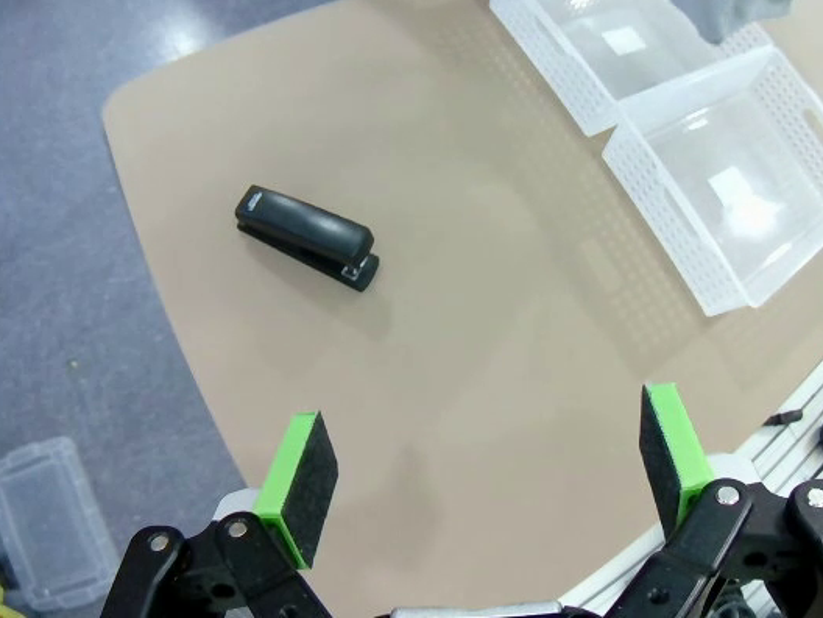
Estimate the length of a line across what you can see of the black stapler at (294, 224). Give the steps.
Actual size ≈ 12.1 cm
Edges: (241, 198), (376, 266)
Size in pixels = sqrt((376 - 241)^2 + (266 - 198)^2) = 151 px
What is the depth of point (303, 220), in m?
0.41
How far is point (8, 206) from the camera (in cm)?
132.0
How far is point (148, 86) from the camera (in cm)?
48.8
